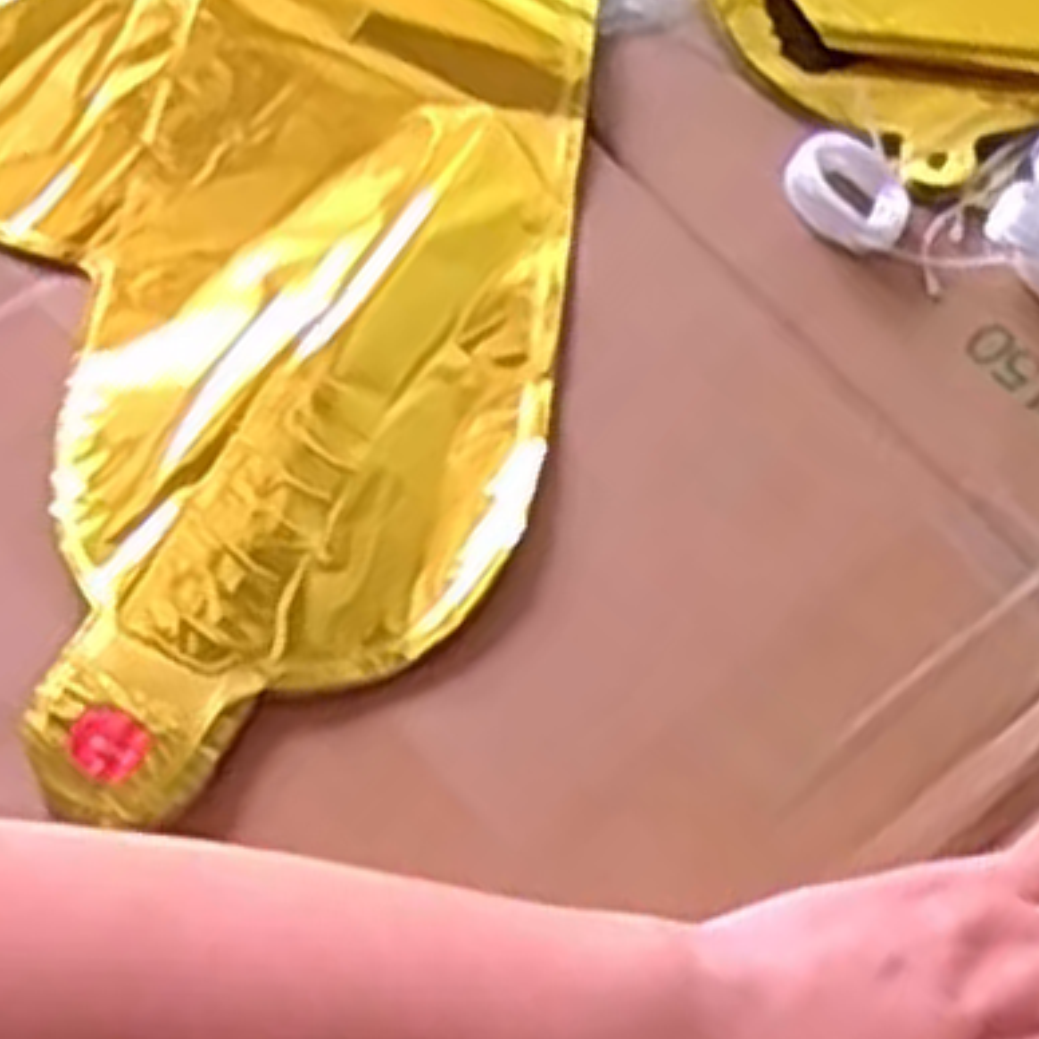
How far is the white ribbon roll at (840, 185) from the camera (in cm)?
44.7
